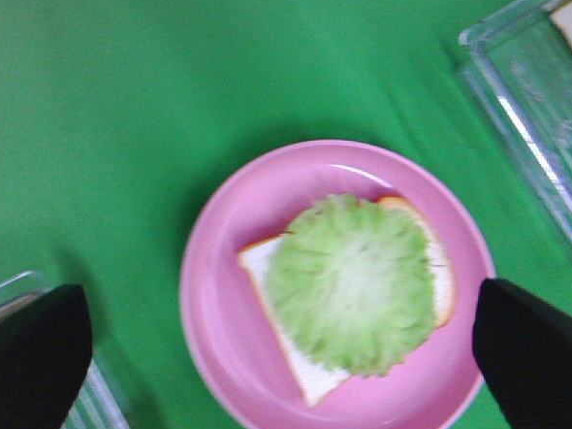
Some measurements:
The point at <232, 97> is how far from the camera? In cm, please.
34
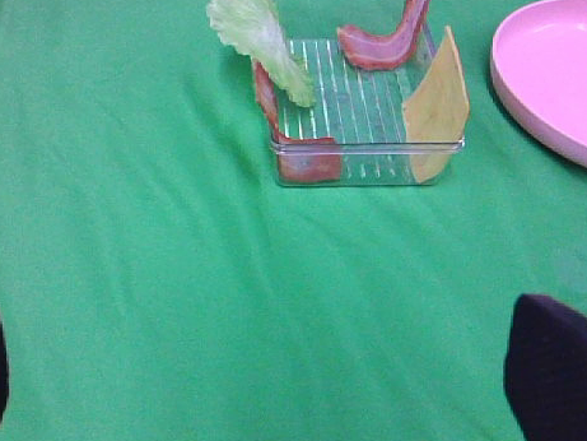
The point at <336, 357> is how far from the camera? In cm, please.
39
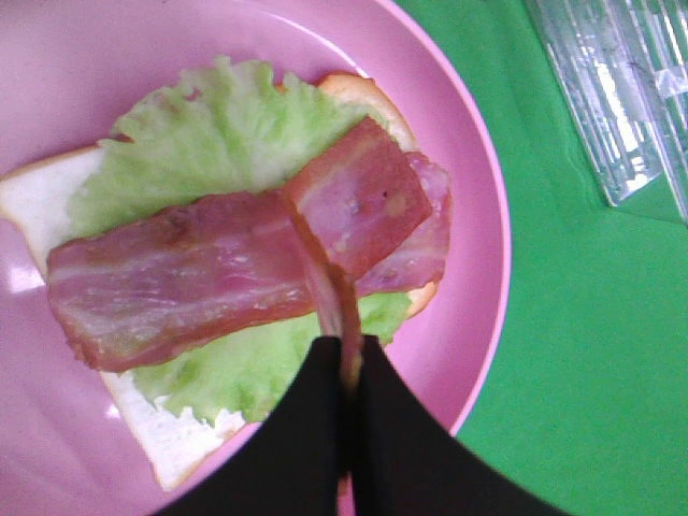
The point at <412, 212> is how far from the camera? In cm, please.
18
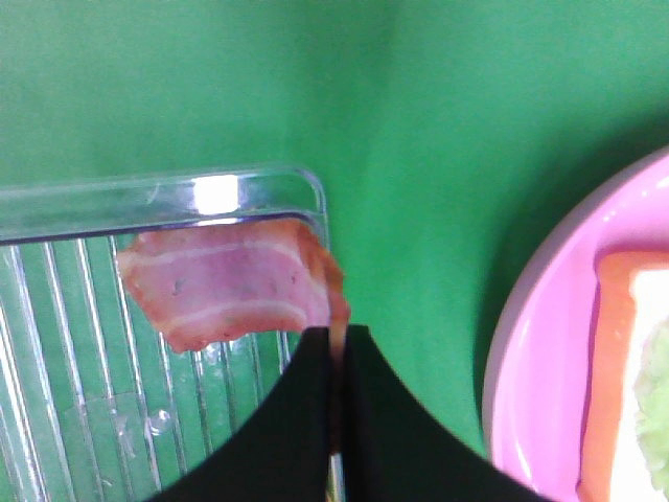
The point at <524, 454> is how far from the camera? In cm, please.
21
